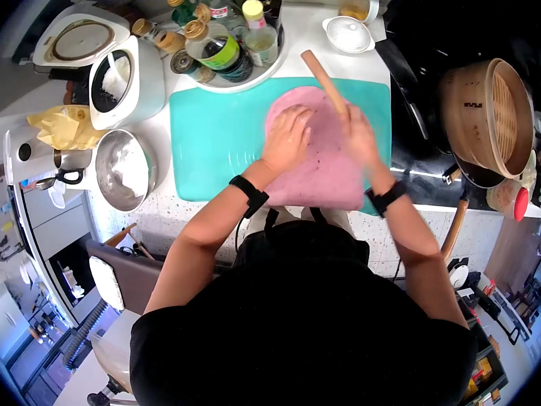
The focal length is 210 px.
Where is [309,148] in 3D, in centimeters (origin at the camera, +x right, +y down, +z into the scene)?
(9.9, -13.6, 50.4)

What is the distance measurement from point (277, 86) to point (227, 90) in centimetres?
13.1

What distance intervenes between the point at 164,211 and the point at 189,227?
4.700 ft

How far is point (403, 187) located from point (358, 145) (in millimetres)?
117

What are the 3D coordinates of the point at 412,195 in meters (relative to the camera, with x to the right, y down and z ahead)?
(0.413, -0.021, 0.503)

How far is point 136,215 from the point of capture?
1.599 meters

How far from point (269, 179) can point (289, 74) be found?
0.920 ft

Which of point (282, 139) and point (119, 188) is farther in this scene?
point (119, 188)

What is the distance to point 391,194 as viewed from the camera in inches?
13.23

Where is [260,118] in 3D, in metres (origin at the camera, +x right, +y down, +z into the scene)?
(-0.025, -0.212, 0.495)

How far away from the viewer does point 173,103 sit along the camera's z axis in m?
0.495

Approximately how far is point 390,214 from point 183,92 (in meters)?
0.581

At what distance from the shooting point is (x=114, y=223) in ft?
5.600

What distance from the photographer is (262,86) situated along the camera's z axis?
468 mm

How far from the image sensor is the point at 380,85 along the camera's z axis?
43.3cm

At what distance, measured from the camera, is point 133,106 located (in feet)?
1.221

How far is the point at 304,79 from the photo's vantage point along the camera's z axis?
1.461 ft

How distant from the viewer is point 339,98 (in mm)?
372

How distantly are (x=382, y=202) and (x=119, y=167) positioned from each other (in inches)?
30.65
